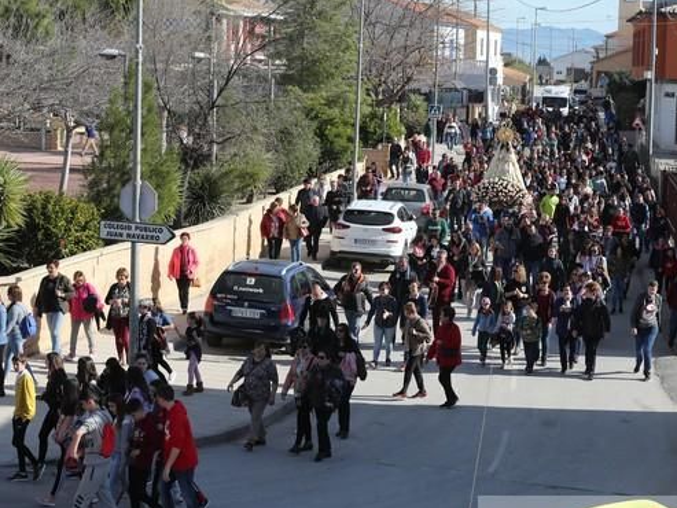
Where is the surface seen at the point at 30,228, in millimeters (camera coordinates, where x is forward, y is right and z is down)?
(27725, -5620, -464)

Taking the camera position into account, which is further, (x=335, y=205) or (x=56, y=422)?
(x=335, y=205)

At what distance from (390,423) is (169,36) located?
93.6 ft

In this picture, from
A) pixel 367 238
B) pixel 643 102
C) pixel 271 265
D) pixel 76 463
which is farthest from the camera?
pixel 643 102

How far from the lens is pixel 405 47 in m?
69.6

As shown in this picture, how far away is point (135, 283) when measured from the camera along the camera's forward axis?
20.4m

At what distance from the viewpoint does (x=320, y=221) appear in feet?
113

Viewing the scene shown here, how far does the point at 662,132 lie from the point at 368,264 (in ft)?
129

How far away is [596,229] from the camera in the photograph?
2992cm

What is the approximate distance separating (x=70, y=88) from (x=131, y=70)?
12.2 m

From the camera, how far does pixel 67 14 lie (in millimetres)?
48444

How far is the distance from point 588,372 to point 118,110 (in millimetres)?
12146

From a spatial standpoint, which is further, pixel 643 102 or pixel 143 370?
pixel 643 102

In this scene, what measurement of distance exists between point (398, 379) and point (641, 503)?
14756 mm

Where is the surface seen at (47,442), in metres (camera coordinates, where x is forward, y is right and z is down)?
(16.44, -3.16, 2.05)

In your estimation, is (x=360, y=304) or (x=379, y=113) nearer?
(x=360, y=304)

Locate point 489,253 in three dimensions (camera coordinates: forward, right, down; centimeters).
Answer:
(3413, 340, -2)

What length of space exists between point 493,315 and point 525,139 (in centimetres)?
4281

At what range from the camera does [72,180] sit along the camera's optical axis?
5181 cm

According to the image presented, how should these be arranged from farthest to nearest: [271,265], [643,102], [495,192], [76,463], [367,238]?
1. [643,102]
2. [495,192]
3. [367,238]
4. [271,265]
5. [76,463]

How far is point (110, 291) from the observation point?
21.9m

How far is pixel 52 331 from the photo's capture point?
21611mm

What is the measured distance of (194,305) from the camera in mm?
28254
